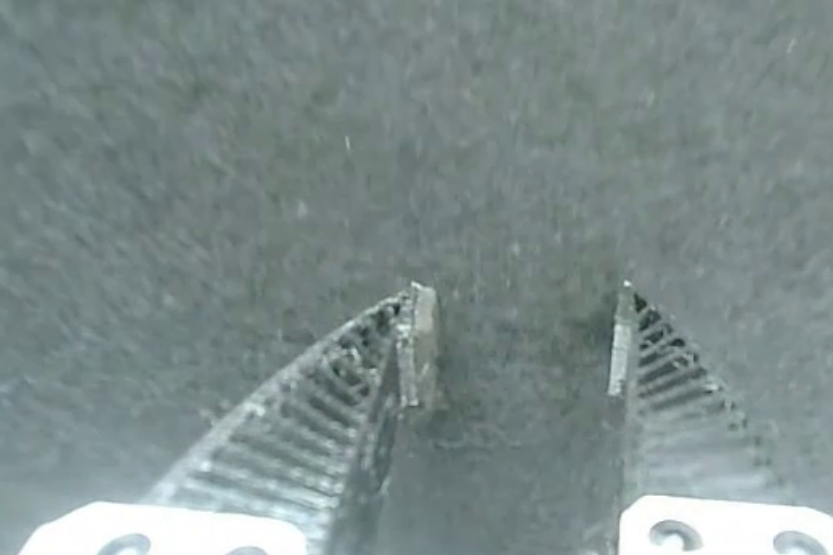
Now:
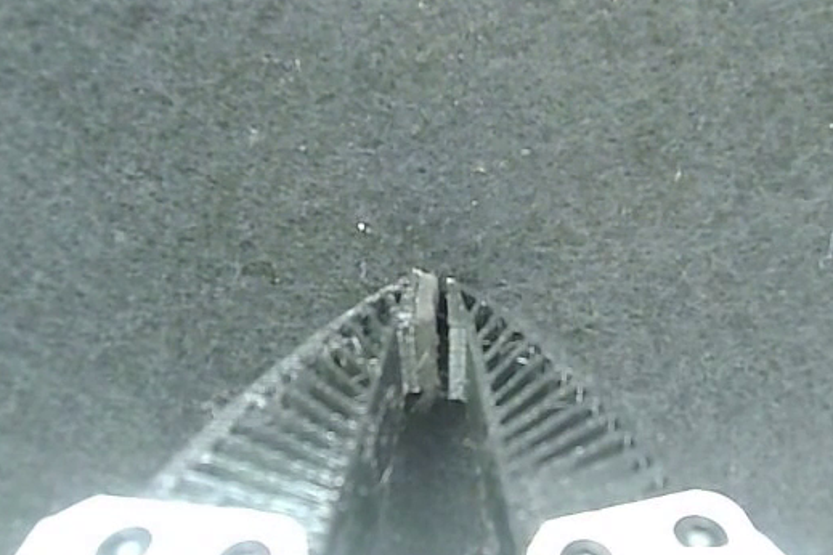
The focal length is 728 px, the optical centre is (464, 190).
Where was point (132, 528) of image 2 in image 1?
on the gripper
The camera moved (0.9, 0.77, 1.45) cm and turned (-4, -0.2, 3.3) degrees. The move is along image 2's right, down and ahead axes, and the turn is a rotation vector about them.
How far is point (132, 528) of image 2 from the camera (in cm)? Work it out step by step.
Same point in image 1: it moves with the camera, so can't triangulate
Estimated depth ≈ 7.5 cm
